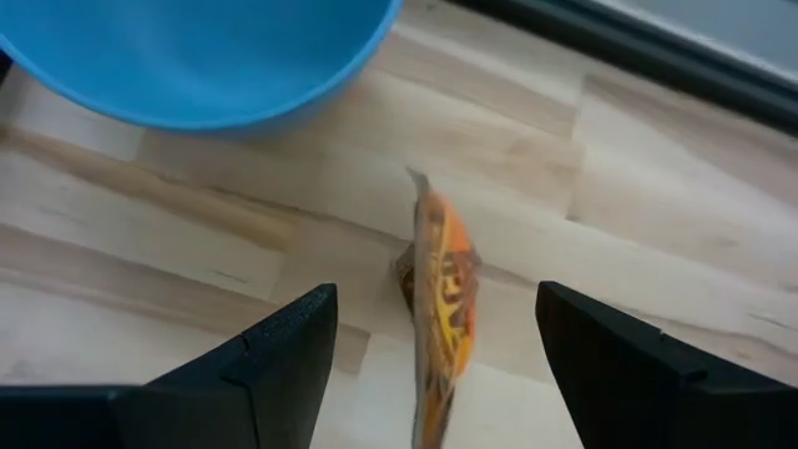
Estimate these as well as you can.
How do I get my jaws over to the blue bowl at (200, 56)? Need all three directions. Left 11.3 cm, up 6.8 cm and forward 12.3 cm
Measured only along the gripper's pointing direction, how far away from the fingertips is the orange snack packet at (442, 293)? 0.8 cm
